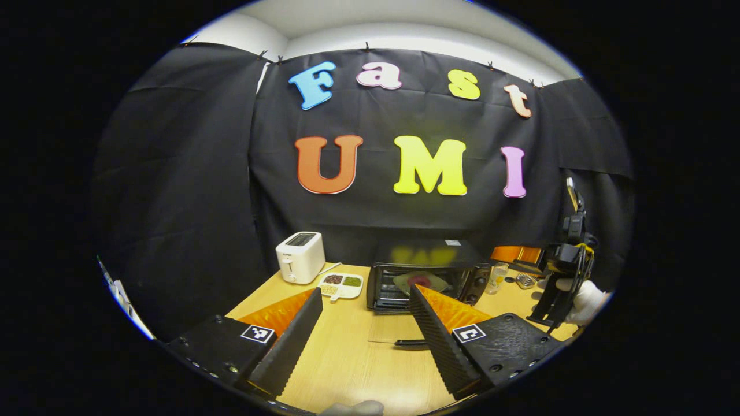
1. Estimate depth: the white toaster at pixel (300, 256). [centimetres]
55.0 centimetres.
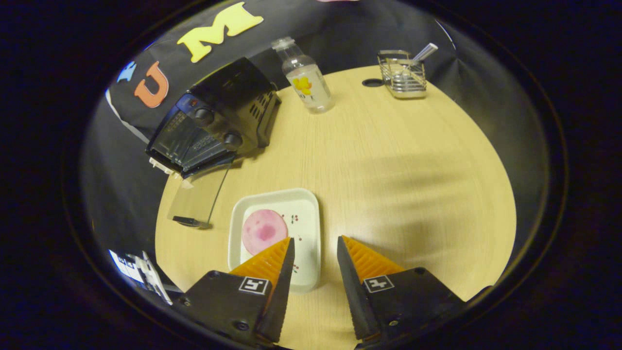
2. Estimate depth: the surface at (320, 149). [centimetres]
22.3 centimetres.
